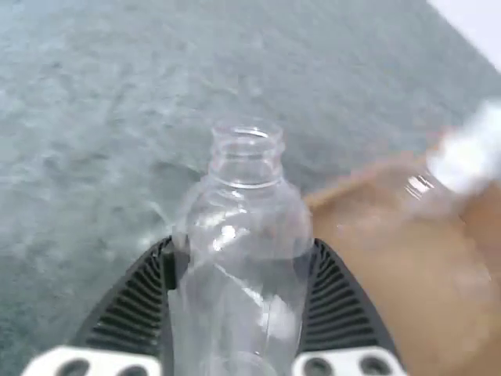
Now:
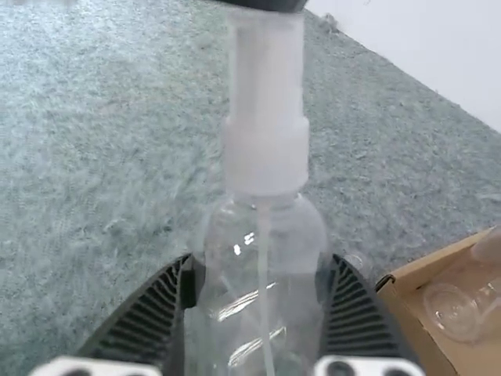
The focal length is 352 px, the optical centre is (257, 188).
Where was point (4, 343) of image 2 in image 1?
out of view
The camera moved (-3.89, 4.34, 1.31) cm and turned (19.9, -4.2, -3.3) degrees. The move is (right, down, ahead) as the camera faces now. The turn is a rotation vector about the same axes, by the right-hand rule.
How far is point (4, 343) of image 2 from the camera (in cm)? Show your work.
Match in image 1: out of view, so can't triangulate
Depth by eye: about 18.3 cm
